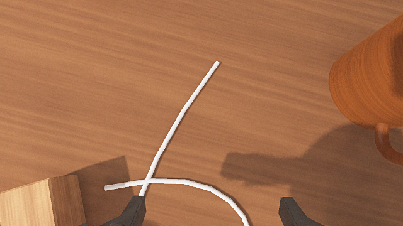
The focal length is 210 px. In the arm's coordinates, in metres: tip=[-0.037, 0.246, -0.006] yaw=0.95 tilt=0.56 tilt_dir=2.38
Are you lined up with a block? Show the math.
Block: at (43, 203)
Going straight down, the gripper lands at: (203, 190)
Gap right in the image ≈ -0.107 m
Gap up in the image ≈ -0.003 m
Image right, in the arm's axes = (cos(yaw), sin(yaw)) = (cos(0.95), sin(0.95)) = (0.582, 0.813)
Image up, in the arm's axes = (-sin(yaw), cos(yaw)) = (-0.813, 0.582)
Move = gap right · image right + gap up · image up = -0.107 · (0.582, 0.813) + (-0.003) · (-0.813, 0.582) = (-0.060, -0.089) m
New position = tip + move = (-0.037, 0.246) + (-0.060, -0.089) = (-0.097, 0.157) m
Length of the move = √((-0.060)² + (-0.089)²) = 0.107 m
Lined up (within 0.02 m)? 0.107 ≥ 0.02, so no
